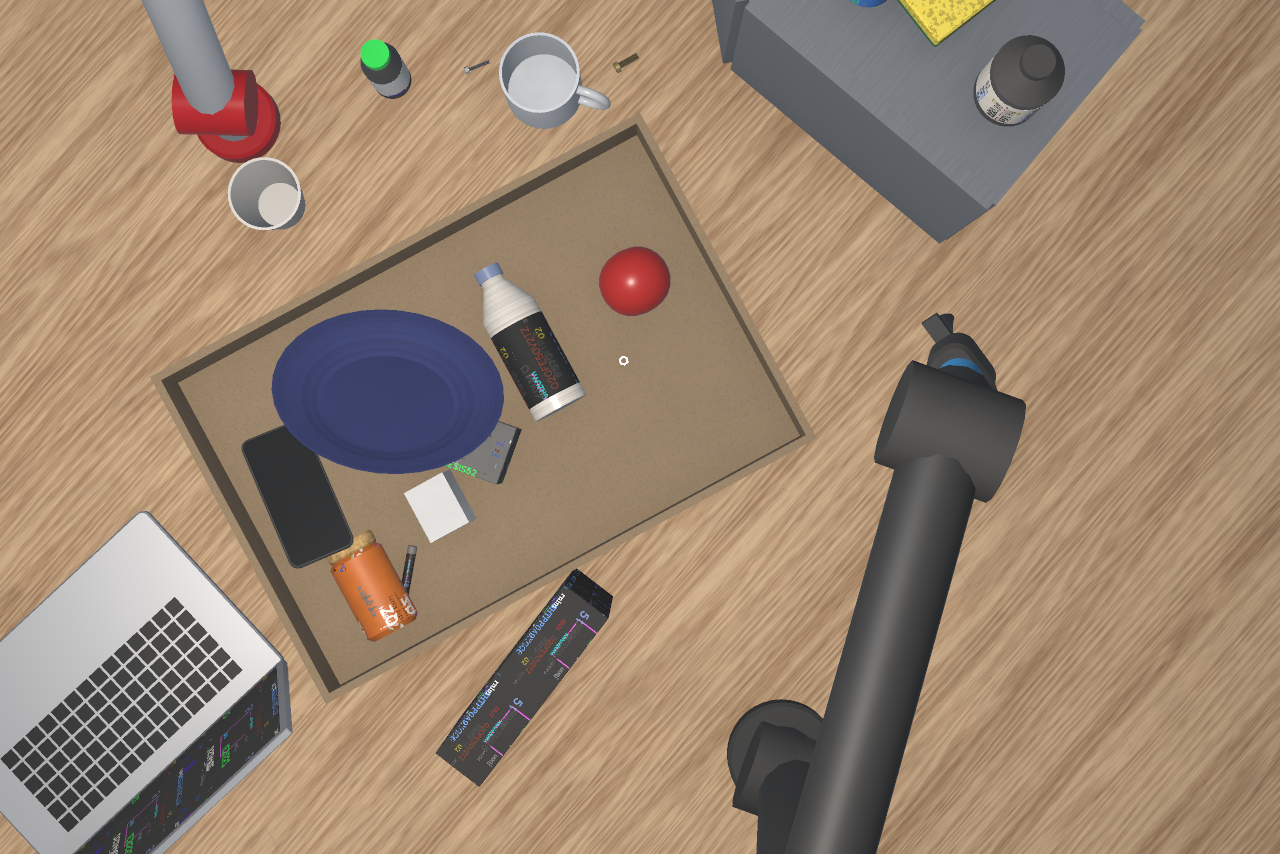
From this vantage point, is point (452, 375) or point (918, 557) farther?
point (452, 375)

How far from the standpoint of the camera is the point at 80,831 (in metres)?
2.028

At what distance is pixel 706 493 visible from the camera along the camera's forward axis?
6.461 feet

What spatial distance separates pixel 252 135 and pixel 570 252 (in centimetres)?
36.7

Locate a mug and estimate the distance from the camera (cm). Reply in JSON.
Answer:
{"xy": [545, 81], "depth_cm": 204.8}

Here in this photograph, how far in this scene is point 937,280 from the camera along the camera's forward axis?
2.048 metres

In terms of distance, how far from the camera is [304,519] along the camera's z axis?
6.446 ft

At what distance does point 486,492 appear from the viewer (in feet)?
6.699

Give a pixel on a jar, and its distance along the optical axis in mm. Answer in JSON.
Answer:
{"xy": [372, 587], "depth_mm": 1970}

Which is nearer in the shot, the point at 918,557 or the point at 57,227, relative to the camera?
the point at 918,557

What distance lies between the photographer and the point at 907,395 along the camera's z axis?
151.2 centimetres

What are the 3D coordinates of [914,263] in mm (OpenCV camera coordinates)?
(307, -183, 2048)

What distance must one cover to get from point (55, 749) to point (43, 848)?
11.0 cm

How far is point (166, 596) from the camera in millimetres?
2031

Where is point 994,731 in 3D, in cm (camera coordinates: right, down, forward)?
(39.5, 33.9, 204.0)

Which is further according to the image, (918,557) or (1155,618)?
(1155,618)

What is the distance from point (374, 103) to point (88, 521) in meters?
0.566

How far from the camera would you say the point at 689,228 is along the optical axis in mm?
2023

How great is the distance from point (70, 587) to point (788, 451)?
0.808m
